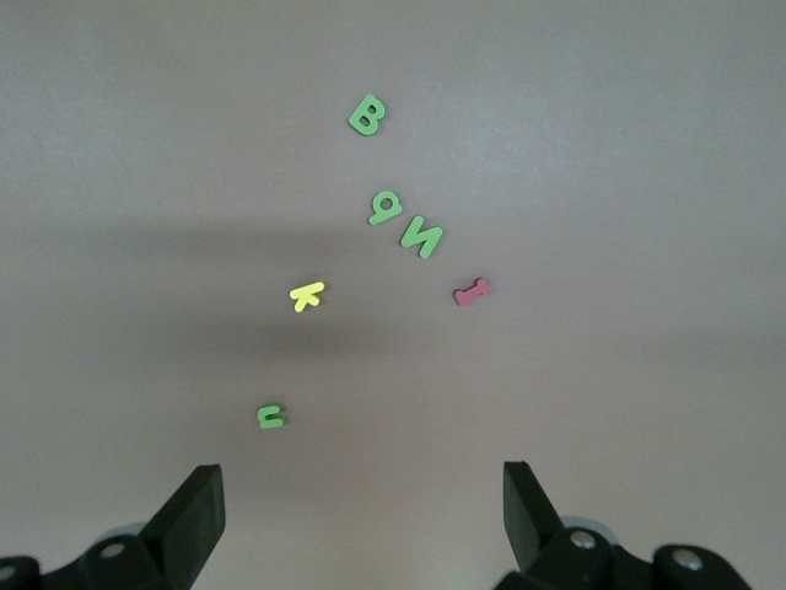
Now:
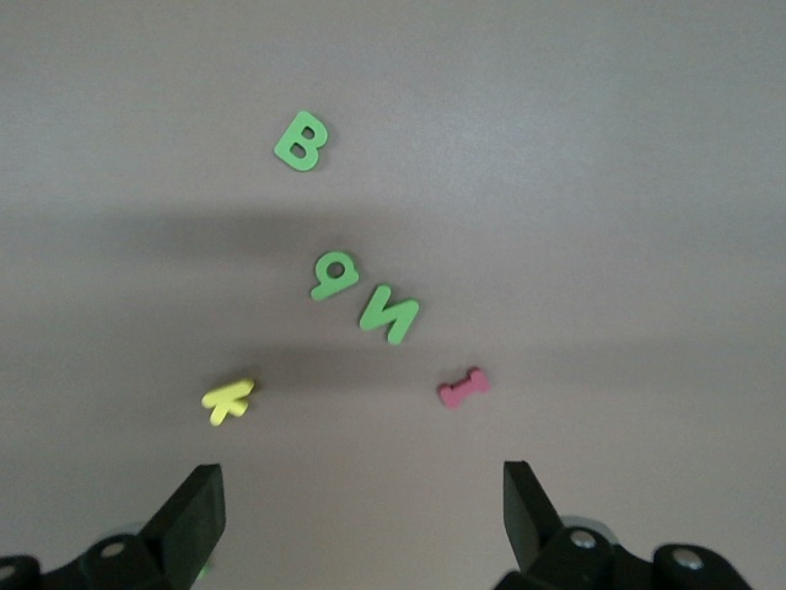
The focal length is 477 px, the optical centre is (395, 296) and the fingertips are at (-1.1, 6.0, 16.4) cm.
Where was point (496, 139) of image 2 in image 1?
[499, 117]
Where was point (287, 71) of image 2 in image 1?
[359, 67]
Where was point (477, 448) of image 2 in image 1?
[479, 338]
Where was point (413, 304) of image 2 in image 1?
[438, 230]
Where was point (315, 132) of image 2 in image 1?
[376, 109]
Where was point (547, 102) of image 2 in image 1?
[534, 92]
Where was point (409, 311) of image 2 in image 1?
[435, 235]
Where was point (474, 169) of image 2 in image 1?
[483, 137]
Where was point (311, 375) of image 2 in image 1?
[364, 282]
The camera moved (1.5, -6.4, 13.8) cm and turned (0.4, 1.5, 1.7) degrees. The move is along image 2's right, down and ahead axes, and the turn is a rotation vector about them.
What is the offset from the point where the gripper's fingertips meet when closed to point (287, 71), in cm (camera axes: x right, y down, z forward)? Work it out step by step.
In image 1: (359, 67)
Lens distortion: small
With the camera's turn undone = (359, 67) rotated by (-0.4, -1.5, -1.7) degrees = (340, 72)
Shift in x = 340 − 287 = 53 px
Pixels from centre = 340 − 395 = -55 px
Depth = (focal length × move right − pixels from centre × move ahead) / shift = (477 × 1.5 − (-55) × 13.8) / 53 = (715.5 − (-759)) / 53 = 1474.5 / 53 = 27.8 cm
Right of the camera ≈ -6.4 cm
Down from the camera ≈ -13.3 cm
From the fingertips = (right, down, depth) − fingertips = (-6.4, -13.3, 27.8) − (-1.1, 6.0, 16.4) = (-5.3, -19.3, 11.4) cm
Would closing now pinch that exact spot? no
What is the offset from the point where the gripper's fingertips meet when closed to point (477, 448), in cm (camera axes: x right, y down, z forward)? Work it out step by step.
In image 1: (479, 338)
Lens distortion: small
With the camera's turn undone = (479, 338) rotated by (-0.4, -1.5, -1.7) degrees = (467, 339)
Shift in y = 339 − 448 = -109 px
Pixels from centre = 339 − 296 = 43 px
Depth = (focal length × move down − pixels from centre × move ahead) / shift = (477 × (-6.4) − 43 × 13.8) / (-109) = (-3052.8 − 593.4) / (-109) = -3646.2 / (-109) = 33.5 cm
Right of the camera = (x − centre x) × depth / focal length = (477 − 395) × 33.5 / 477 = 5.8 cm
Down from the camera = (y − centre y) × depth / focal length = (448 − 296) × 33.5 / 477 = 10.7 cm
From the fingertips = (right, down, depth) − fingertips = (5.8, 10.7, 33.5) − (-1.1, 6.0, 16.4) = (6.9, 4.7, 17.1) cm
Would closing now pinch that exact spot? no
